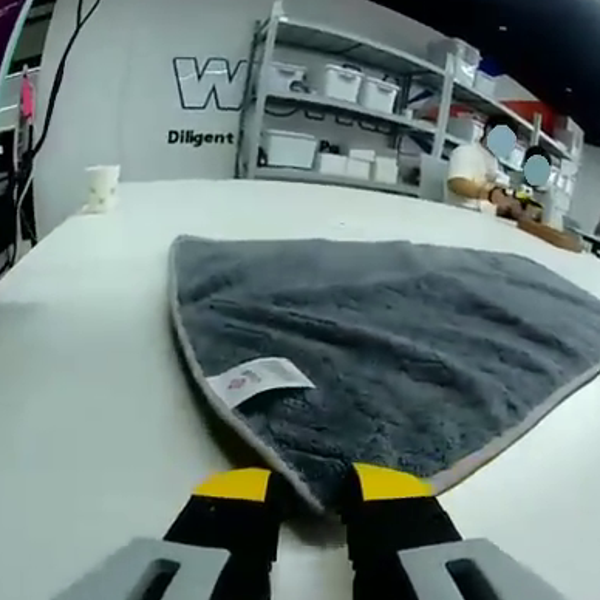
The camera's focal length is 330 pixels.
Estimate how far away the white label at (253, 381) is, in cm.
18.0
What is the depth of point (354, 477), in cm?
9.7
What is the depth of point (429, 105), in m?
2.678
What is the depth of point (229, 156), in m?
2.406
